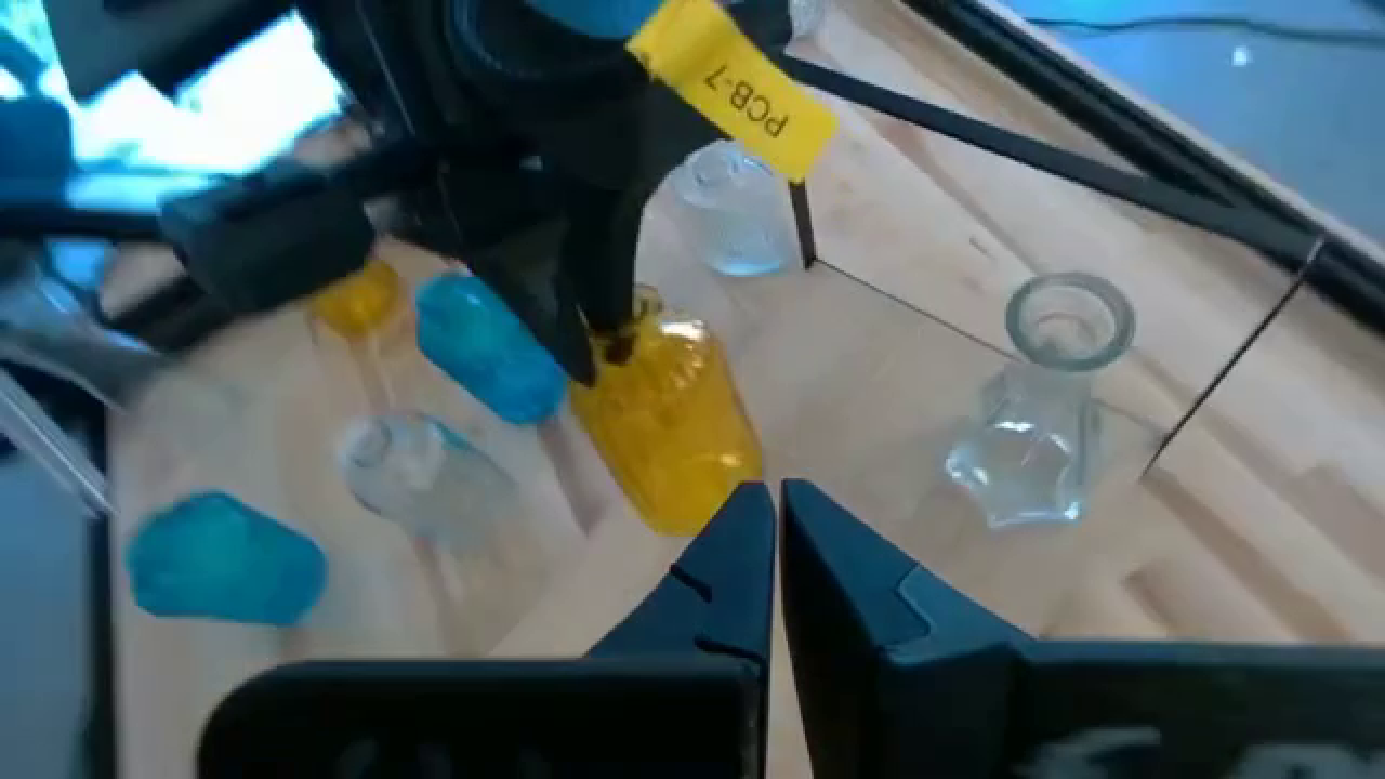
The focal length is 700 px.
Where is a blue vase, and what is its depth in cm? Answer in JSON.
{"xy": [479, 345], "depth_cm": 39.9}
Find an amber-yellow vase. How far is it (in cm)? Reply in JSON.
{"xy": [661, 412], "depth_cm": 25.4}
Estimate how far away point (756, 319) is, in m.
0.454
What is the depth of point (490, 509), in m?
0.428
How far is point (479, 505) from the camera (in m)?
0.418
